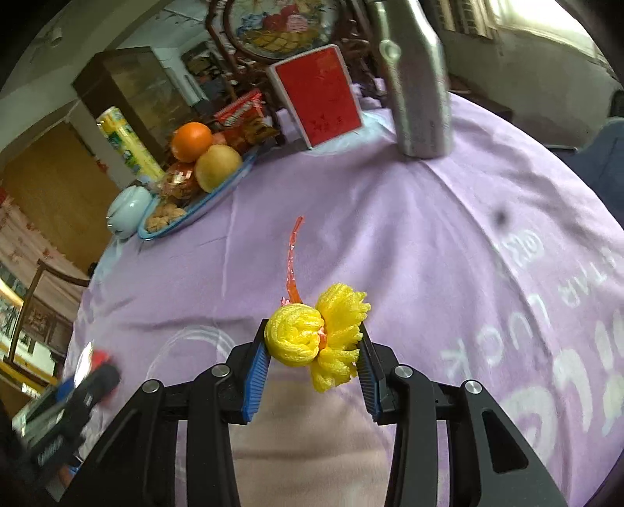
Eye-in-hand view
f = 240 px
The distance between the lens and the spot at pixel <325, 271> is 0.19 meters.
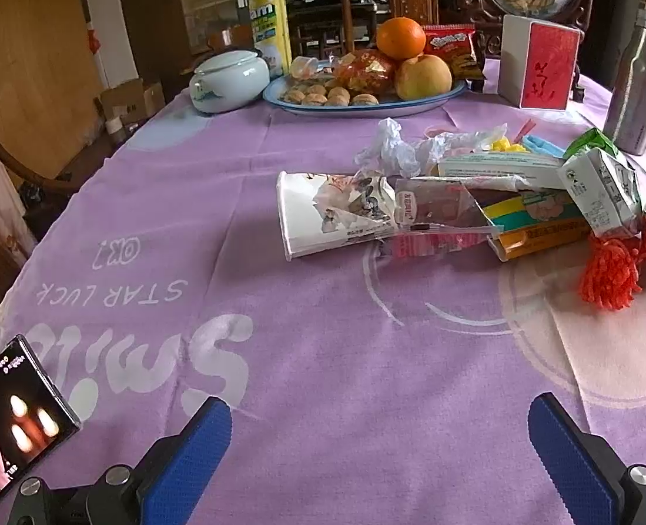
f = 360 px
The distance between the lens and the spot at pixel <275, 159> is 0.38 meters.
